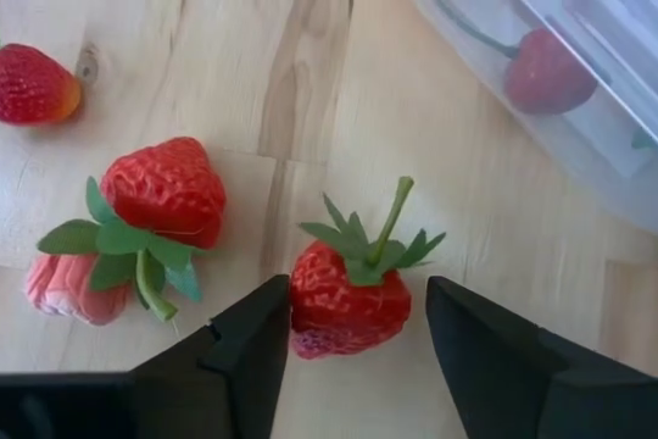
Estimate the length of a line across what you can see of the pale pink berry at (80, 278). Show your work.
Real size ≈ 1.6 cm
Edges: (72, 316), (86, 255)
Size in the image = sqrt((86 - 72)^2 + (316 - 255)^2) = 63 px
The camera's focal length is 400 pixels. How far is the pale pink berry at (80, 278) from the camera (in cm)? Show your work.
Depth = focal length * real size / size in the image = 400 * 1.6 / 63 = 10.2 cm
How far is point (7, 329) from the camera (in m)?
0.122
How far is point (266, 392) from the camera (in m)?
0.079
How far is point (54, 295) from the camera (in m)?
0.099
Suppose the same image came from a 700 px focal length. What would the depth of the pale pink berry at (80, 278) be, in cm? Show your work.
Depth = focal length * real size / size in the image = 700 * 1.6 / 63 = 17.8 cm
